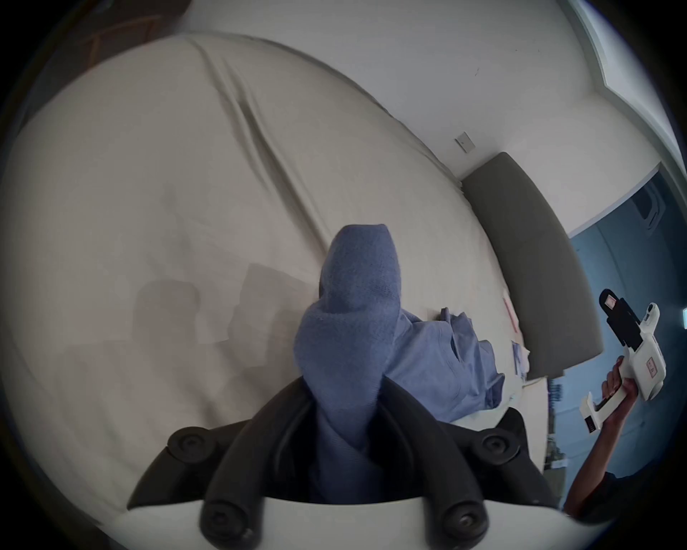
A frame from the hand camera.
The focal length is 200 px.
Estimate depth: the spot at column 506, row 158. Roughly 102.4cm.
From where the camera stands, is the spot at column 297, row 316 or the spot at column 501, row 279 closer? the spot at column 297, row 316
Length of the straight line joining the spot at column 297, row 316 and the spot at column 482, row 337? It comes to 46.1cm.
